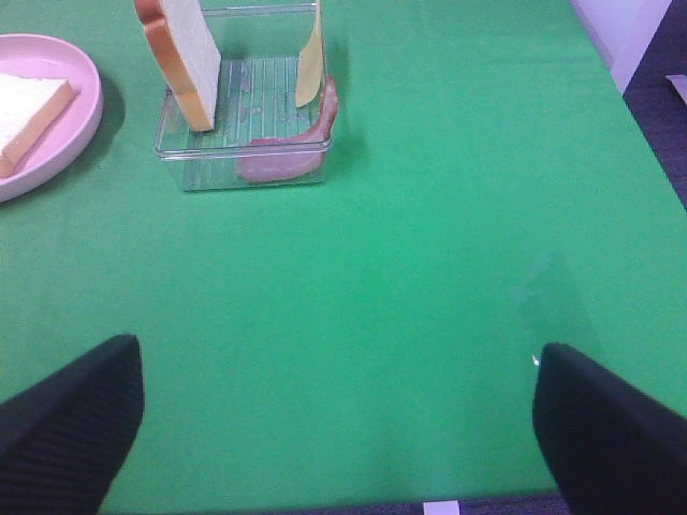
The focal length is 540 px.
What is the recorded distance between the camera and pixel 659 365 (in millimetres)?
343

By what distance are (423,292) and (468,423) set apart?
9.3cm

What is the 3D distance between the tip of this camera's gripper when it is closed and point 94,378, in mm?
51

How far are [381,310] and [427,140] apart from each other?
17.3cm

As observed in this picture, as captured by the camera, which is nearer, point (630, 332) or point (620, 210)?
point (630, 332)

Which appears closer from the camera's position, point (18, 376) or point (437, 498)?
point (437, 498)

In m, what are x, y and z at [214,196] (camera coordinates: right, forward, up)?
(-0.105, 0.437, 0.034)

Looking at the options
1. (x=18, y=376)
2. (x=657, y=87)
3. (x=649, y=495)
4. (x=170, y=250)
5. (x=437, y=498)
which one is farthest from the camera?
(x=657, y=87)

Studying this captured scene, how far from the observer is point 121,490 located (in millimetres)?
311

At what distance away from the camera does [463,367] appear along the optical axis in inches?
13.64

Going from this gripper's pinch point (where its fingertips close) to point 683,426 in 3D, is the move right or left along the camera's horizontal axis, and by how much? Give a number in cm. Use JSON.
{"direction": "right", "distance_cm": 5.3}

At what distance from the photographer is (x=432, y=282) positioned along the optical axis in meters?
0.384

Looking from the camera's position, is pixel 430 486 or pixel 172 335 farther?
pixel 172 335

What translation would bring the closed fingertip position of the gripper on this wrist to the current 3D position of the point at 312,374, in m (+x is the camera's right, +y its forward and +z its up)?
(-0.020, 0.226, -0.056)

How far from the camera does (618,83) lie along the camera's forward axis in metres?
0.562

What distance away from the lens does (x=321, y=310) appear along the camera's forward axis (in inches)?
14.70

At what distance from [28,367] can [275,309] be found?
0.539 feet

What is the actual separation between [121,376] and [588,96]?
49.5 centimetres

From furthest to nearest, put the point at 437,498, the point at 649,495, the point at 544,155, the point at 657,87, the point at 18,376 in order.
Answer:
the point at 657,87
the point at 544,155
the point at 18,376
the point at 437,498
the point at 649,495

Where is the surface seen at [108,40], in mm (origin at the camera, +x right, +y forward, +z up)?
(-246, 567, 208)

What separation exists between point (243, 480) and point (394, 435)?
92mm

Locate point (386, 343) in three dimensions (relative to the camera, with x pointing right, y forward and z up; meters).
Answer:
(0.029, 0.358, -0.070)

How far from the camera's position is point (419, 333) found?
36.1 cm

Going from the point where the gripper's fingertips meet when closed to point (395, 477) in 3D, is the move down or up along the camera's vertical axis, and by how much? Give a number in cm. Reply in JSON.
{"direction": "down", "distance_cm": 10.6}

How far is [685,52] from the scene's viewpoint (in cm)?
153.1

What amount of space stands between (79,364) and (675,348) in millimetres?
365

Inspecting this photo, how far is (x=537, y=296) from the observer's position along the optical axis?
0.374m
